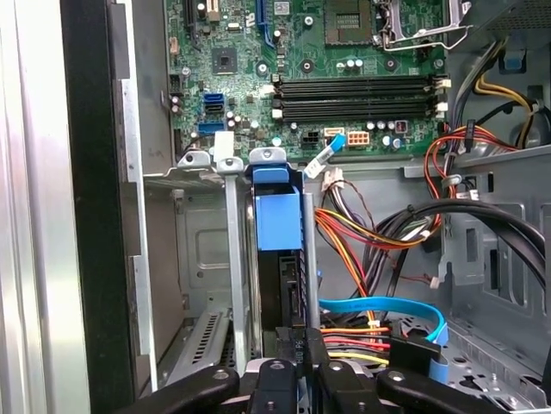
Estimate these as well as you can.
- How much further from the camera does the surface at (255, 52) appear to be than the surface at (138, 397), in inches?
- About 5.8 inches
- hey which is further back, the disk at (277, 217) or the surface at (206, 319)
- The surface at (206, 319)
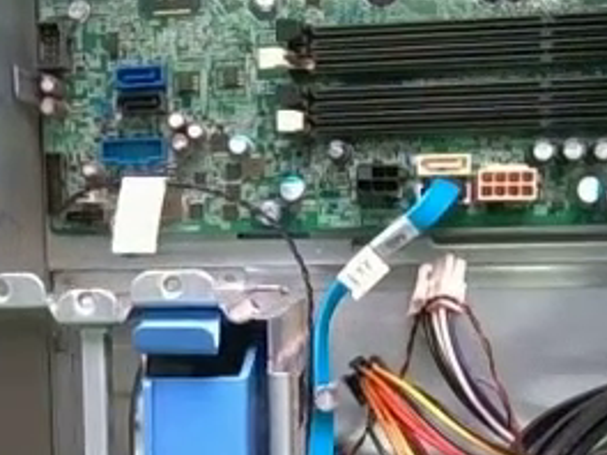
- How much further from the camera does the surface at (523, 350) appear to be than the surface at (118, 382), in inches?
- About 5.1 inches
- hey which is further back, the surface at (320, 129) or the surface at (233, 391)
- The surface at (320, 129)
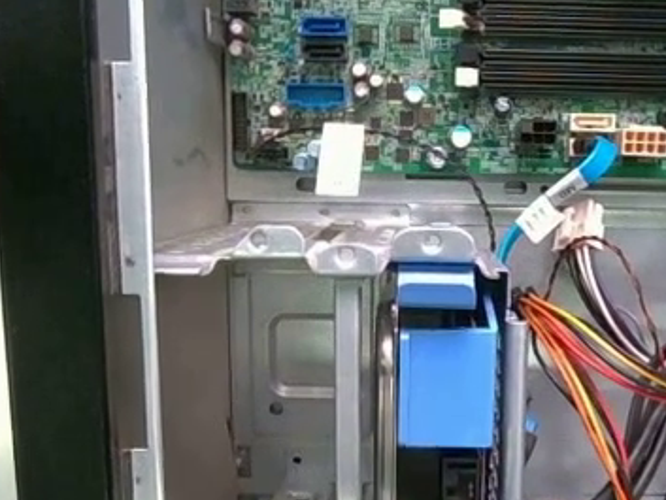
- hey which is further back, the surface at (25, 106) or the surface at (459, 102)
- The surface at (459, 102)
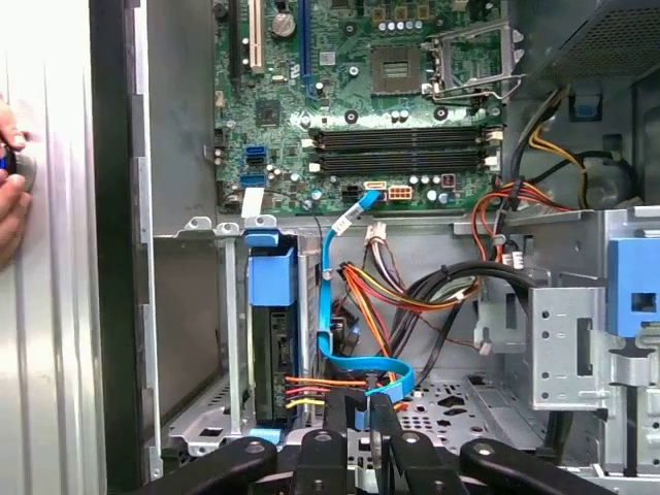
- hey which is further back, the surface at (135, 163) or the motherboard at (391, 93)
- The motherboard at (391, 93)
